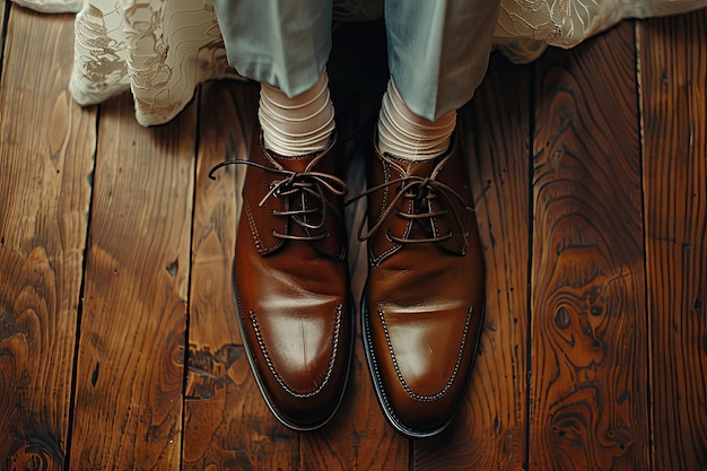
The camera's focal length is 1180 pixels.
**Question:** If you measured straight from the brown leather shoe at (420,289) to the white ribbed sock at (296,119) with a ruler, what would you get? (Unit: centimetres) Reply in plain English.
**Answer:** The vector from the brown leather shoe at (420,289) to the white ribbed sock at (296,119) has a length of 19.8 cm.

**Question:** If you measured straight from the surface at (696,174) to the surface at (23,45) with a ruler, what would you get? (Unit: centimetres) Reply in plain English.
**Answer:** The vector from the surface at (696,174) to the surface at (23,45) has a length of 69.8 cm.

**Question:** If you measured straight from the surface at (27,250) to the surface at (54,28) with a ruler, what would you get? (Unit: centimetres) Reply in plain English.
**Answer:** The vector from the surface at (27,250) to the surface at (54,28) has a length of 23.2 cm.

**Question:** Distance of the brown leather shoe at (420,289) from the lens? (Unit: centimetres) Reply in plain English.
**Answer:** In camera coordinates, the brown leather shoe at (420,289) has a depth of 109.6 cm.

